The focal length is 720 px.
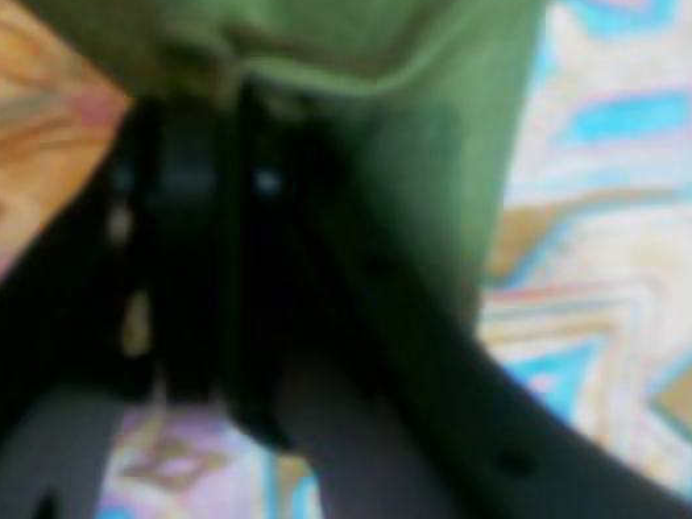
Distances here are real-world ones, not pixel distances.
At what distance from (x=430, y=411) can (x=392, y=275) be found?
0.020 metres

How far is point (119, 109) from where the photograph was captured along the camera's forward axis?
112 millimetres

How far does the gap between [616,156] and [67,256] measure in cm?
9.0

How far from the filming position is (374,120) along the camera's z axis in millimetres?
108

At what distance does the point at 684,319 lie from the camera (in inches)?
5.47

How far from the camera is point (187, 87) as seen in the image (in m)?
0.102

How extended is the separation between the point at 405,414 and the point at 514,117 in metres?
0.066

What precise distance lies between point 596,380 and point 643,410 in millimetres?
11

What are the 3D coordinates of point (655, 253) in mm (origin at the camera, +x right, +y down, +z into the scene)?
(51, -2, 133)

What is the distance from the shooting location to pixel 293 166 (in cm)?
9.7

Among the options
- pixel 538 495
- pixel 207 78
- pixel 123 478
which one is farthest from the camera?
pixel 123 478

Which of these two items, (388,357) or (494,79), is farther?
(494,79)

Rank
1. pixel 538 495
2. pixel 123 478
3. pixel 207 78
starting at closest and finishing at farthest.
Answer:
pixel 538 495 < pixel 207 78 < pixel 123 478

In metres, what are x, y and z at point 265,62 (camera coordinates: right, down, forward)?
(-0.012, -0.029, 0.104)

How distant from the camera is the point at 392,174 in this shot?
0.367ft

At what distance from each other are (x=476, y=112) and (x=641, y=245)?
0.041 metres

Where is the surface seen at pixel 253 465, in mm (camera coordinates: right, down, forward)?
(-18, 38, 139)

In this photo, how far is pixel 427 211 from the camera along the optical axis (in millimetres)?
117

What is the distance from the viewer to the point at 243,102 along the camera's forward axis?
0.341 ft

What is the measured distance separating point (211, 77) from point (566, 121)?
58 millimetres

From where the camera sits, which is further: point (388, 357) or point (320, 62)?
point (320, 62)

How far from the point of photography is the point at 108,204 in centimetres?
8.6

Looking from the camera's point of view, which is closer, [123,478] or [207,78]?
[207,78]
